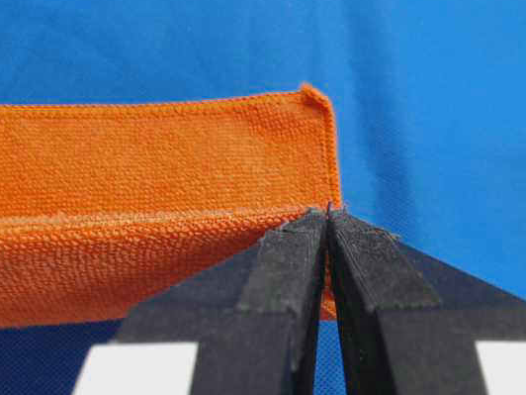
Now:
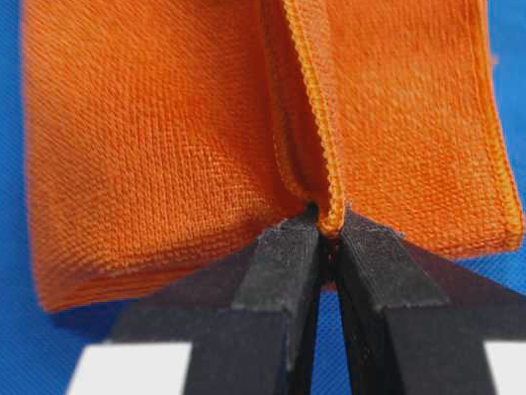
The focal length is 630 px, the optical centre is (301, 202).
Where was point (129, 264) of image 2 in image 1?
out of view
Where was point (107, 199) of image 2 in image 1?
out of view
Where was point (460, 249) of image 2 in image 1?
out of view
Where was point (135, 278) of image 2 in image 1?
out of view
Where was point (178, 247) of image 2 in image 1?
out of view
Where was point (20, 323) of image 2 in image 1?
out of view
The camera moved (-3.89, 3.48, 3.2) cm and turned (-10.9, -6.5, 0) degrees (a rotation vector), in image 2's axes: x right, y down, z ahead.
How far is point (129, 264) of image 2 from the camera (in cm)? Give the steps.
Match in image 1: out of view, so can't triangulate
Depth by eye ~ 17.0 cm
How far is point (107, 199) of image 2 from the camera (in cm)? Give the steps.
Match in image 1: out of view, so can't triangulate
Depth by eye ~ 17.3 cm
